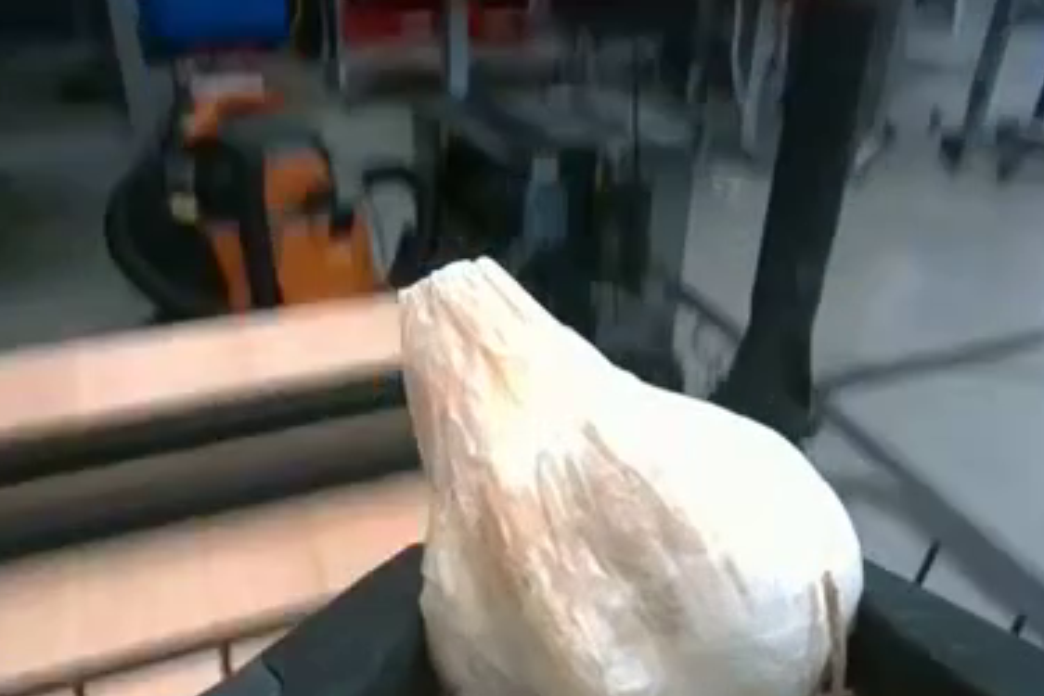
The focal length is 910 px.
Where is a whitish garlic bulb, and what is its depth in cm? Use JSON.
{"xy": [605, 580], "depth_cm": 8.5}
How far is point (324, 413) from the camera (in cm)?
45.0
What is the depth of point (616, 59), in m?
3.333
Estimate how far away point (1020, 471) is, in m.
1.958
